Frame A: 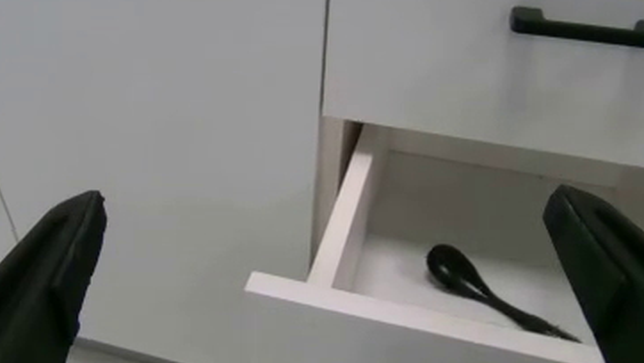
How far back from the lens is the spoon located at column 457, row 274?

Around 563 mm.

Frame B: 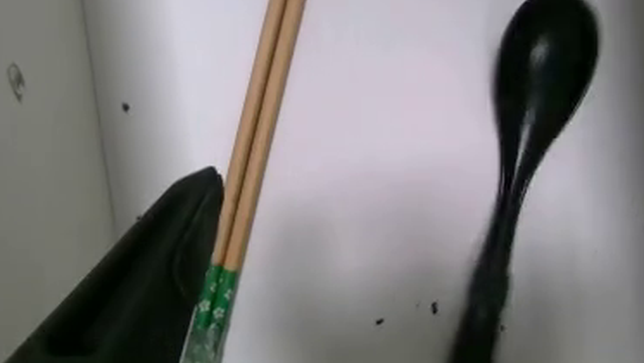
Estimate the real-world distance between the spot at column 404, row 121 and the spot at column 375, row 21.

My estimate is 38 mm.

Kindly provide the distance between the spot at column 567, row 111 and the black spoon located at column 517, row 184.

I'd say 31 mm.

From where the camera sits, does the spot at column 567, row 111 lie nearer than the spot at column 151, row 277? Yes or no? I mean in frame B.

No.

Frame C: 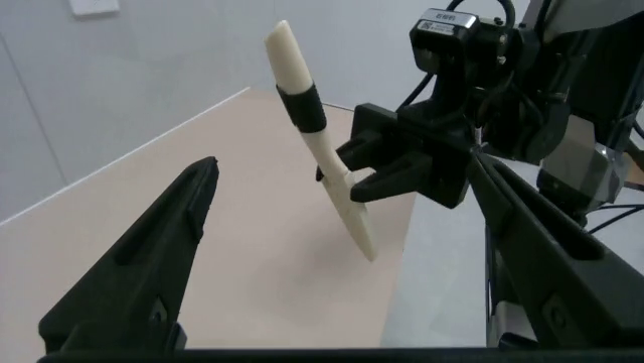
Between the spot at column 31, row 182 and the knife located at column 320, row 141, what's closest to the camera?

That's the knife located at column 320, row 141.

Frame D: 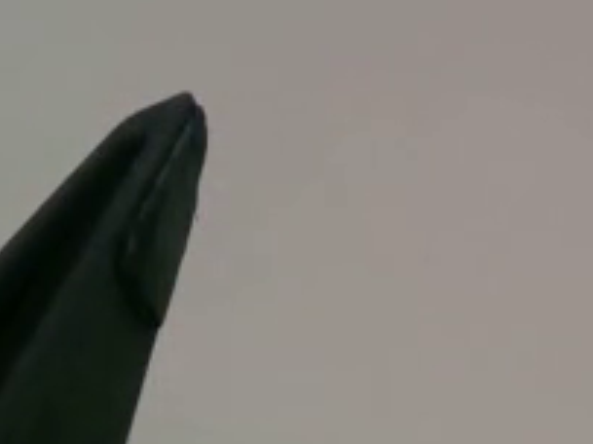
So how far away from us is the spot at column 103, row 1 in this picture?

I'd say 607 mm.

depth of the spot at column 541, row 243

Somewhere near 422 mm.

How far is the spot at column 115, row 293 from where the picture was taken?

It's about 99 mm away.

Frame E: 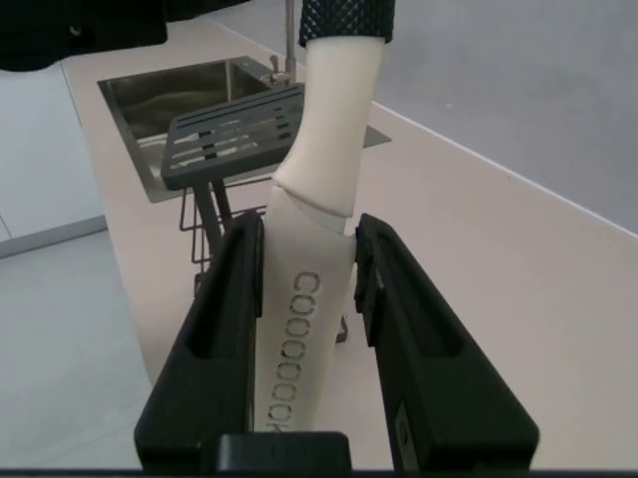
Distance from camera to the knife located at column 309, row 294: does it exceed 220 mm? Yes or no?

No.

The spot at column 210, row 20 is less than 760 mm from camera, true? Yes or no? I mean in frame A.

Yes.

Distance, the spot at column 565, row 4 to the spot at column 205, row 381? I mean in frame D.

Just about 331 mm.

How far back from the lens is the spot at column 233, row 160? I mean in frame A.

Looks like 547 mm.

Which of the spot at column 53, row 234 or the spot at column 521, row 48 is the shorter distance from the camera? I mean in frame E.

The spot at column 521, row 48 is in front.

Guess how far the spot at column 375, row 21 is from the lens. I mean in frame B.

It's roughly 208 mm from the lens.

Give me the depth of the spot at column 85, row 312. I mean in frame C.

About 67 mm from the camera.

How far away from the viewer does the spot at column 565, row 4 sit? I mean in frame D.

571 mm.

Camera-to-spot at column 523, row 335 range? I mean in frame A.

The depth is 317 mm.

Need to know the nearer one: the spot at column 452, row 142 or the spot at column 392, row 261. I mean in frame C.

the spot at column 452, row 142

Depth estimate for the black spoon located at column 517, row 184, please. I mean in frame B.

Somewhere near 201 mm.

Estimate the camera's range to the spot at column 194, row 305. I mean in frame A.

Depth: 668 mm.

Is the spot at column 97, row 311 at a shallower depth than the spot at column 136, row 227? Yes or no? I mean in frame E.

No.

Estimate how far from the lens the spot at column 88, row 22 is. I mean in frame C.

About 567 mm from the camera.

